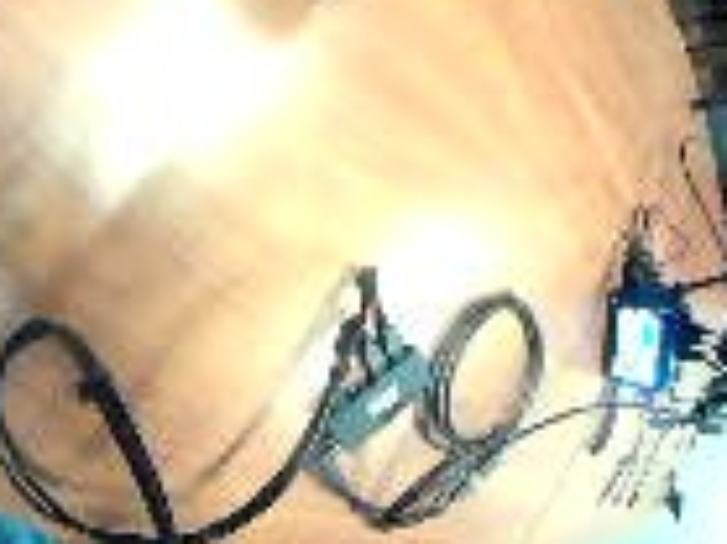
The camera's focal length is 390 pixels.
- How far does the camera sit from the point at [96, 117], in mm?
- About 173 mm.
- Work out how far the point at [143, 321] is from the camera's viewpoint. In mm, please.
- Depth: 204 mm.
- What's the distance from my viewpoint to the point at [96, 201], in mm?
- The point at [96, 201] sits about 181 mm away.
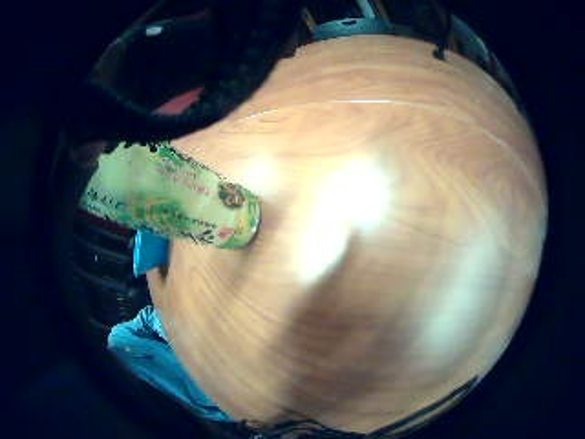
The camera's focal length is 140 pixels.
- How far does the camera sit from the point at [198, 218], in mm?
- About 73 mm.
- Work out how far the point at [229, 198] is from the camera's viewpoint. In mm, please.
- Depth: 93 mm.
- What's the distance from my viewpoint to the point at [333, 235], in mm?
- The point at [333, 235] sits about 85 mm away.
